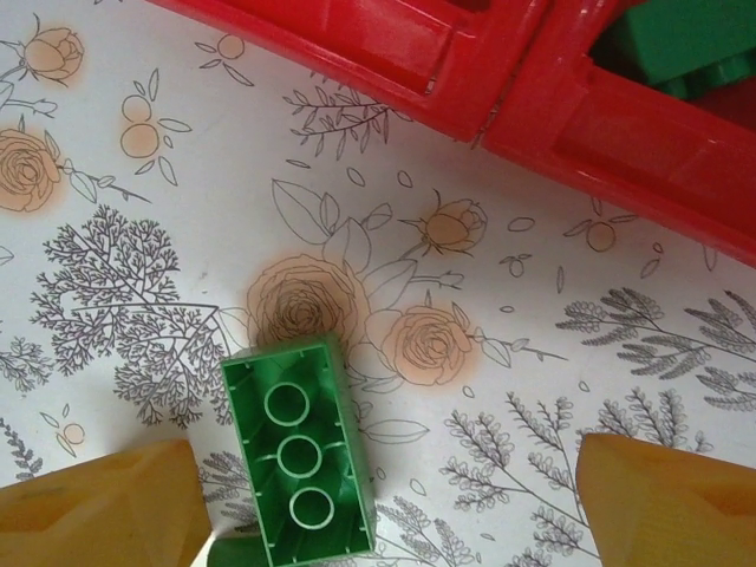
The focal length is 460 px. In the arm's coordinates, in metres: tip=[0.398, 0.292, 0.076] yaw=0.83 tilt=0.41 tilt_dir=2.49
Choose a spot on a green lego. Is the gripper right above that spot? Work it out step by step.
Green lego: at (298, 434)
Going straight down, the gripper lands at: (391, 385)
Offset right in the image ≈ -0.027 m
Offset up in the image ≈ -0.009 m
Image right, in the arm's axes = (cos(yaw), sin(yaw)) = (cos(0.83), sin(0.83)) = (0.675, 0.738)
Image up, in the arm's axes = (-sin(yaw), cos(yaw)) = (-0.738, 0.675)
Move = offset right × image right + offset up × image up = -0.027 × (0.675, 0.738) + (-0.009) × (-0.738, 0.675) = (-0.012, -0.026) m
New position = tip + move = (0.398, 0.292) + (-0.012, -0.026) = (0.386, 0.266) m
Length of the move = √((-0.012)² + (-0.026)²) = 0.029 m
Lined up (within 0.02 m)? 0.029 ≥ 0.02, so no
